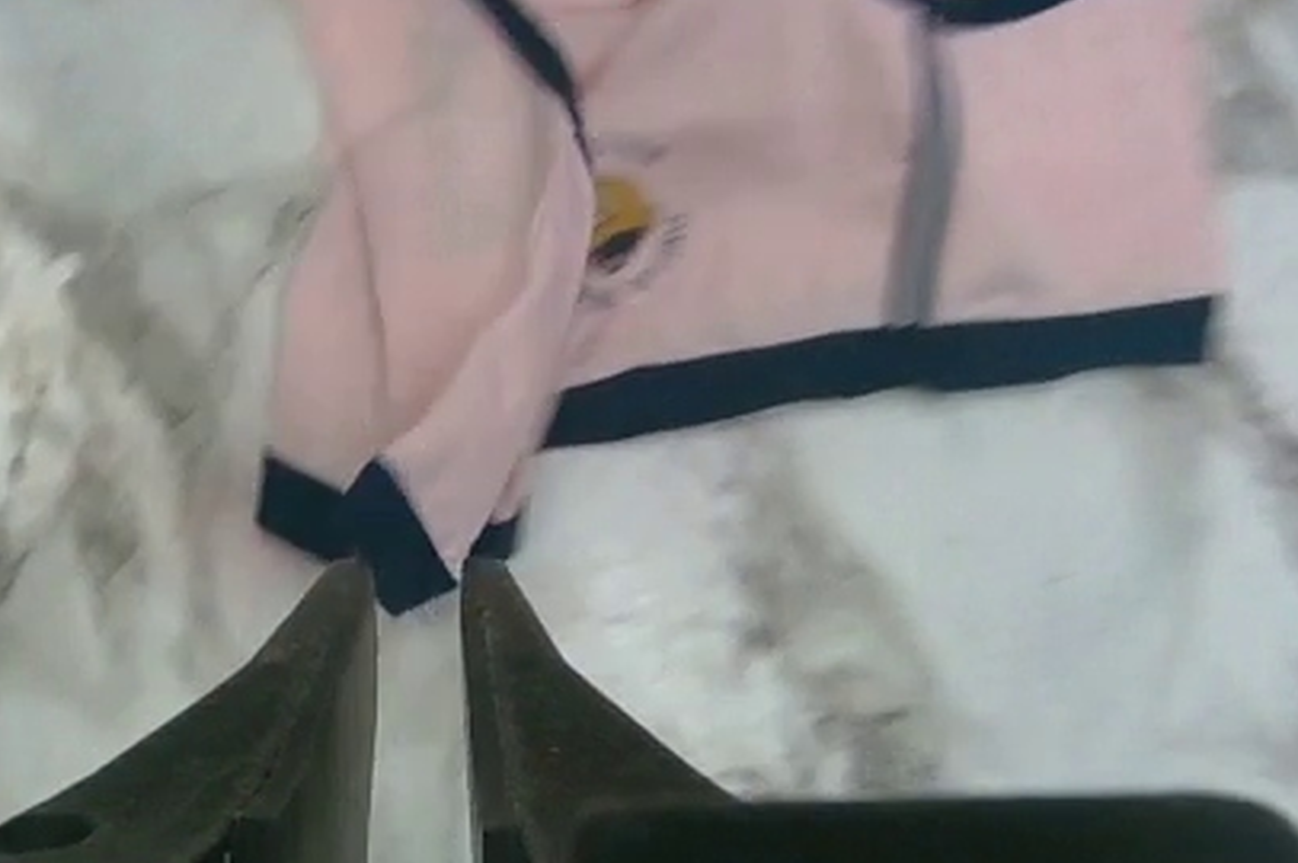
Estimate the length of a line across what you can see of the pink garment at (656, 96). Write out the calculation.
Real span ≈ 20.3 cm
Edges: (326, 128), (1195, 45)
Span in pixels = √((1195 − 326)² + (128 − 45)²) = 873 px
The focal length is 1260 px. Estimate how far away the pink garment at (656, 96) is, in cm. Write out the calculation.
Distance = focal length × real span / span in pixels = 1260 × 20.3 / 873 = 29.3 cm
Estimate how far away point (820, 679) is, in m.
0.27
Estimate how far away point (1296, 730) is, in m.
0.28
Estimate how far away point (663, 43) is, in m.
0.29
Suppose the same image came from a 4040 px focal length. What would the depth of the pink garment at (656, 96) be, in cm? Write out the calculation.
Distance = focal length × real span / span in pixels = 4040 × 20.3 / 873 = 93.9 cm
